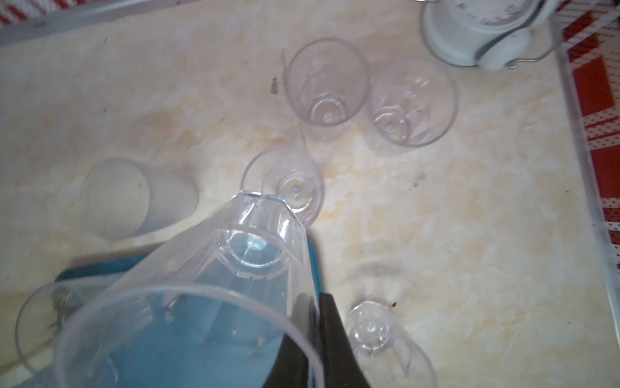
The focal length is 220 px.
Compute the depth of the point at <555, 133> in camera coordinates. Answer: 28.2 cm
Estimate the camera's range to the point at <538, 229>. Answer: 27.7 cm
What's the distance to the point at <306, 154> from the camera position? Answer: 30.6 cm
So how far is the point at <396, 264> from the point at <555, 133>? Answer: 26.2 cm
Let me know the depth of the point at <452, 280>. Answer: 28.0 cm
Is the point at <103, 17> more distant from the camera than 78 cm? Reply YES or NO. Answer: NO
